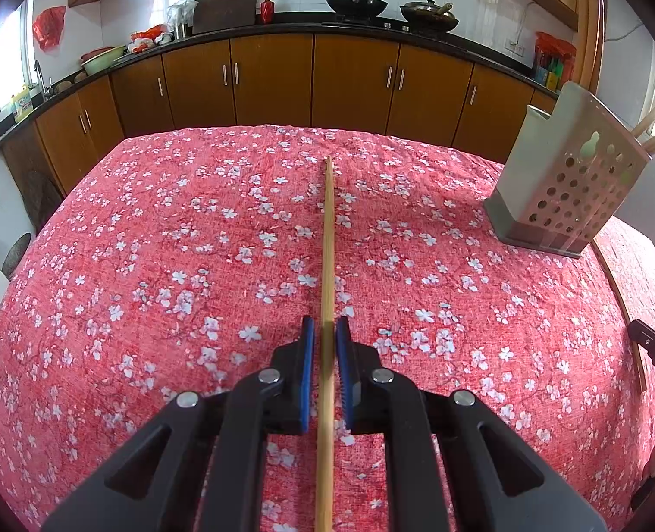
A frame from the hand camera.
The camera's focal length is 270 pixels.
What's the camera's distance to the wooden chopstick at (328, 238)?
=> approximately 163 mm
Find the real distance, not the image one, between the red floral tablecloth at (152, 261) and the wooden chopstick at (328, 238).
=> approximately 118 mm
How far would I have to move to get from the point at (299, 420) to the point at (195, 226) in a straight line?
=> approximately 153 mm
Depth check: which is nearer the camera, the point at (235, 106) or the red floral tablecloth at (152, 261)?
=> the red floral tablecloth at (152, 261)
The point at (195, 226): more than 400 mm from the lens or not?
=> nope
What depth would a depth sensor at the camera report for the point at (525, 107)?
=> approximately 936 mm
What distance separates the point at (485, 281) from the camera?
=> approximately 159 mm
